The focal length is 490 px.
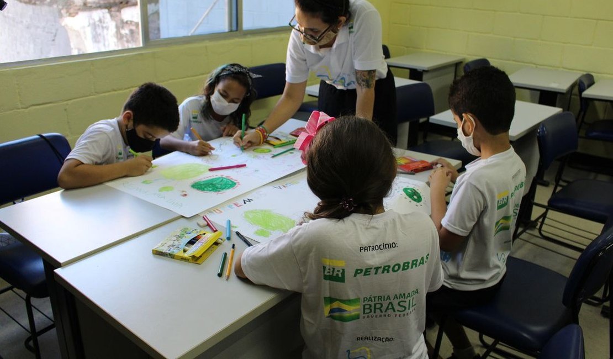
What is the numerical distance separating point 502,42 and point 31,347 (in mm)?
4251

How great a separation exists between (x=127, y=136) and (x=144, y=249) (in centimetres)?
73

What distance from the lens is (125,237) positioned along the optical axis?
134 cm

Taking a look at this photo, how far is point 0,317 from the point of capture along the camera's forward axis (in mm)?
2166

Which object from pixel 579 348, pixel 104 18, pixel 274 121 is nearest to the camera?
pixel 579 348

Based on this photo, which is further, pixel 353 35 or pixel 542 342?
pixel 353 35

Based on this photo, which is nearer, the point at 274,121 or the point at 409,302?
the point at 409,302

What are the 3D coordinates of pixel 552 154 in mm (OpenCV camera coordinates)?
(1236, -126, 2451)

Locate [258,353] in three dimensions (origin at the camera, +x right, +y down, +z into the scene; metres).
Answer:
(-0.12, 0.45, 1.26)

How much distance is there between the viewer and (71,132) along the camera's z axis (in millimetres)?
2770

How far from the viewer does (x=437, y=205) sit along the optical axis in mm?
1548

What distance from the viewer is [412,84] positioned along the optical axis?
10.2 ft

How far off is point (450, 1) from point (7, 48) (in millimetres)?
3706

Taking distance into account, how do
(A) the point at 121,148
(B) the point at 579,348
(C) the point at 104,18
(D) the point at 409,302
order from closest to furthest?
(B) the point at 579,348 → (D) the point at 409,302 → (A) the point at 121,148 → (C) the point at 104,18

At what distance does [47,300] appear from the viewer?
2.30m

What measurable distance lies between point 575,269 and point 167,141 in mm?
1638

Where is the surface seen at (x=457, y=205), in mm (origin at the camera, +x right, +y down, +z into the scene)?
(441, 77, 1424)

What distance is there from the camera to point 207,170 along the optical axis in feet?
5.96

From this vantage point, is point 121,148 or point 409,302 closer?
point 409,302

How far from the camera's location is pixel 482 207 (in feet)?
4.67

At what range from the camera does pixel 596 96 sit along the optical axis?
3.46 metres

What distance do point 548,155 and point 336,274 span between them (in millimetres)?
1797

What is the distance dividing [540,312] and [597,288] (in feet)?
0.62
